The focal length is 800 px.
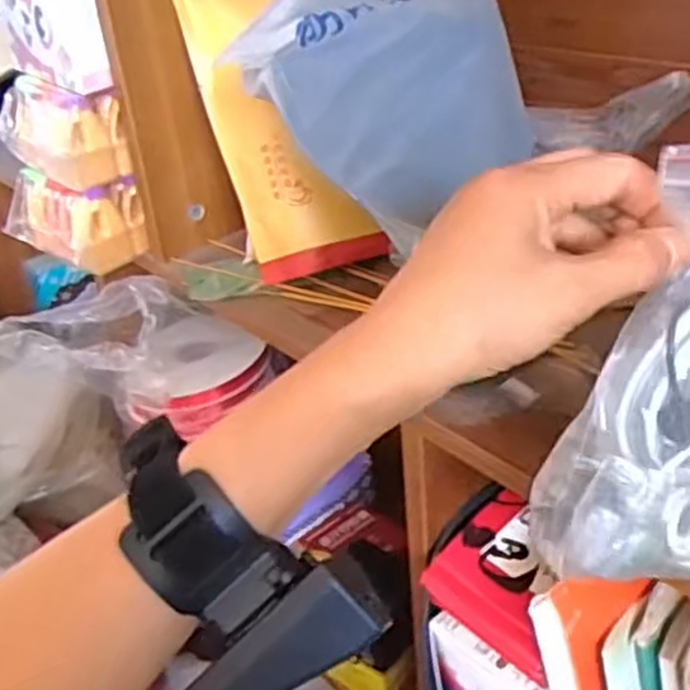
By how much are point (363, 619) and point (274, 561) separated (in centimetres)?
3.5

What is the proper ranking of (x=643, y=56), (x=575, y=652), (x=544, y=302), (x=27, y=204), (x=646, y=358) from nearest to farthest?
(x=544, y=302) < (x=646, y=358) < (x=575, y=652) < (x=643, y=56) < (x=27, y=204)

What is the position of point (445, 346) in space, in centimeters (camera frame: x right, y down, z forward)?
(3.3, 0.0, 26.4)

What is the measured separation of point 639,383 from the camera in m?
0.32

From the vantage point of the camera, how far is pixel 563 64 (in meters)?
0.57

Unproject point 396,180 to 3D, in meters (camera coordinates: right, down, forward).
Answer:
(0.030, -0.095, 0.463)

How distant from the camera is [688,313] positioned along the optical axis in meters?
0.31

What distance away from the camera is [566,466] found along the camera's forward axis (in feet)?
1.15

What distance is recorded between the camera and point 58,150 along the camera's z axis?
60.5cm

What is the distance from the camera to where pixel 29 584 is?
258mm

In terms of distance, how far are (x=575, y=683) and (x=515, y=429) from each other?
13.9 cm

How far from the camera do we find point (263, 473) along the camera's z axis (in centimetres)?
26.5

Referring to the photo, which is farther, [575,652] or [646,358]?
[575,652]

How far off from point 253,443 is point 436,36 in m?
0.29

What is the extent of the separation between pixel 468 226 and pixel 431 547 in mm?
319

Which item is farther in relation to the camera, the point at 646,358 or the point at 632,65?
the point at 632,65

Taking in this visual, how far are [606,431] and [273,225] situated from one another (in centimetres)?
32.4

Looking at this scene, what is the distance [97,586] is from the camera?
0.27m

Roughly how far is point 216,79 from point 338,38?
17.0 cm

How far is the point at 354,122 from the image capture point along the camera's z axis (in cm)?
44.5

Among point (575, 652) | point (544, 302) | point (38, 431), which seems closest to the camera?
point (544, 302)

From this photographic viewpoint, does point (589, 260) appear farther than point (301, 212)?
No

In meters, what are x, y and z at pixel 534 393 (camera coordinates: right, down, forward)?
(0.110, 0.028, 0.477)
